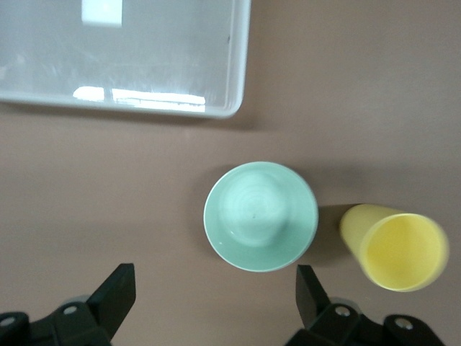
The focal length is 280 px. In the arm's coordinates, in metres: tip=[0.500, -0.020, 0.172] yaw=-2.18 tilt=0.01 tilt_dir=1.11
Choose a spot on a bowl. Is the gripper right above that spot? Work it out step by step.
Bowl: pixel (261, 212)
Where the gripper would land: (225, 215)
Error right in the picture ≈ 0.043 m
Error up in the picture ≈ 0.003 m
Picture right, in the arm's axes = (cos(yaw), sin(yaw)) = (cos(-2.18), sin(-2.18)) = (-0.572, -0.820)
Picture up, in the arm's axes = (-sin(yaw), cos(yaw)) = (0.820, -0.572)
Move = error right · picture right + error up · picture up = 0.043 · (-0.572, -0.820) + 0.003 · (0.820, -0.572) = (-0.022, -0.037) m
Target = tip + move = (0.500, -0.020) + (-0.022, -0.037) = (0.478, -0.057) m
Length of the move = √((-0.022)² + (-0.037)²) = 0.043 m
Lined up (within 0.02 m)? 0.043 ≥ 0.02, so no
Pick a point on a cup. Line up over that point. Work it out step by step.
Cup: pixel (399, 246)
Where the gripper would land: (225, 215)
Error right in the picture ≈ 0.190 m
Error up in the picture ≈ -0.031 m
Picture right, in the arm's axes = (cos(yaw), sin(yaw)) = (cos(-2.18), sin(-2.18)) = (-0.572, -0.820)
Picture up, in the arm's axes = (-sin(yaw), cos(yaw)) = (0.820, -0.572)
Move = error right · picture right + error up · picture up = 0.190 · (-0.572, -0.820) + (-0.031) · (0.820, -0.572) = (-0.134, -0.138) m
Target = tip + move = (0.500, -0.020) + (-0.134, -0.138) = (0.366, -0.158) m
Length of the move = √((-0.134)² + (-0.138)²) = 0.192 m
Lined up already (within 0.02 m)? 0.192 ≥ 0.02, so no
